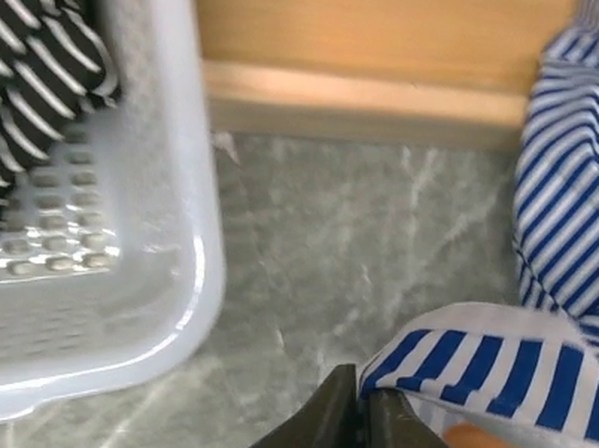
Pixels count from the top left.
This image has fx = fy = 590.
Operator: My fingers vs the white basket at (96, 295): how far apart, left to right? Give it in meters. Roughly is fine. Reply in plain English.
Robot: The off-center distance of the white basket at (96, 295) from the gripper centerline is 0.12 m to the left.
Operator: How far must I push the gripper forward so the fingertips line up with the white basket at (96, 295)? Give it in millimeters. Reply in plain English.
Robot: In the gripper's forward direction, the gap from the tips to the white basket at (96, 295) measures 85 mm.
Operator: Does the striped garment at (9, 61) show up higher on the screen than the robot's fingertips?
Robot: Yes.
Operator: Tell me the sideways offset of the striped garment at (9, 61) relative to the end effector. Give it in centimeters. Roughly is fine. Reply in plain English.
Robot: Centering the tool tip on the striped garment at (9, 61) calls for a sideways translation of 13 cm to the left.
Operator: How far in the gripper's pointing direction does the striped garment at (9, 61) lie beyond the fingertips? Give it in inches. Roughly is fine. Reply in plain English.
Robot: The forward offset of the striped garment at (9, 61) from the gripper's fingertips along the approach axis is 5 in.
